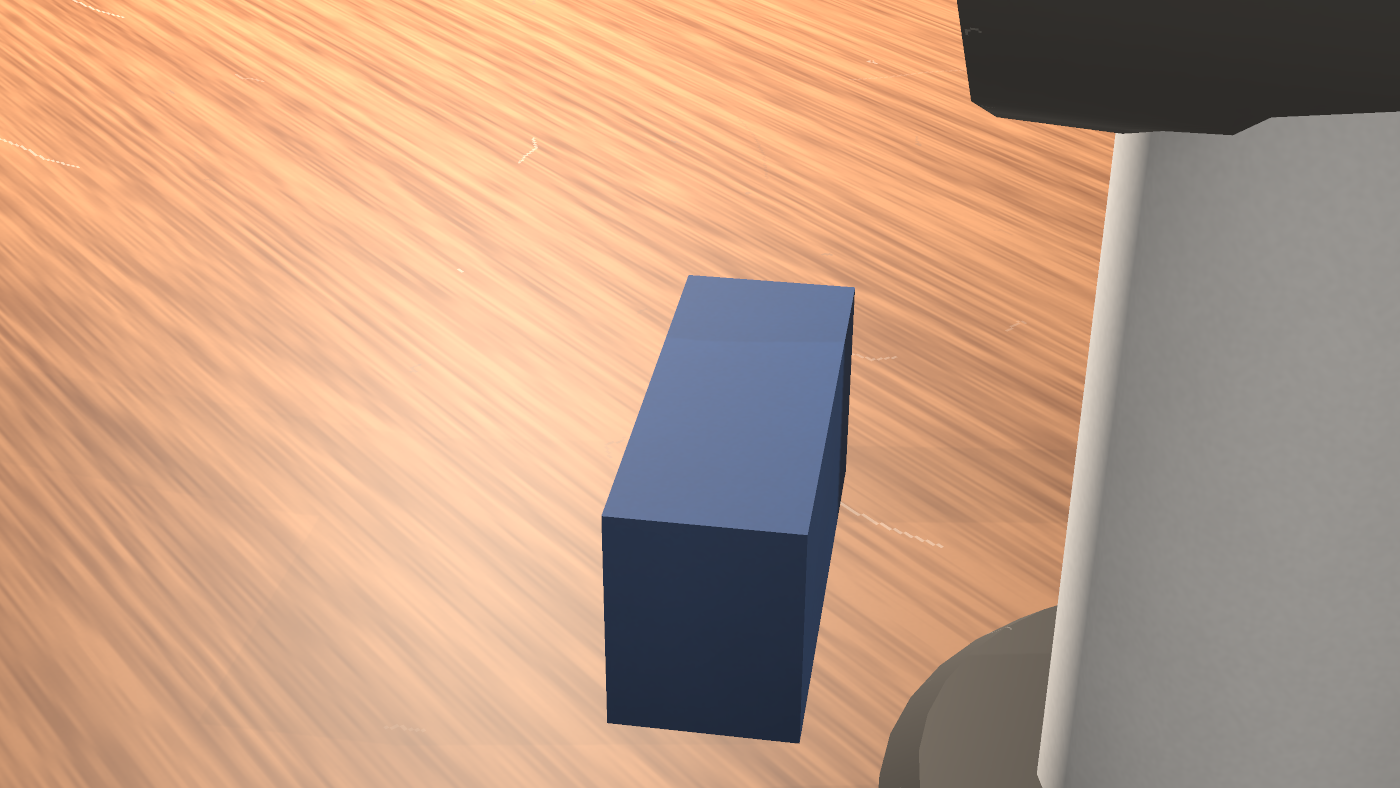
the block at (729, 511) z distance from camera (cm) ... 24
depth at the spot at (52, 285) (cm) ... 37
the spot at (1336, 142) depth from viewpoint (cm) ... 14
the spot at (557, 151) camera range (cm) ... 43
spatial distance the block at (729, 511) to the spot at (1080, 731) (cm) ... 7
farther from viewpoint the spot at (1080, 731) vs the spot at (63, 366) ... spot at (63, 366)
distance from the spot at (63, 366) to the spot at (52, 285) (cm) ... 3
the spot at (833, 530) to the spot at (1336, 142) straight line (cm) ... 16
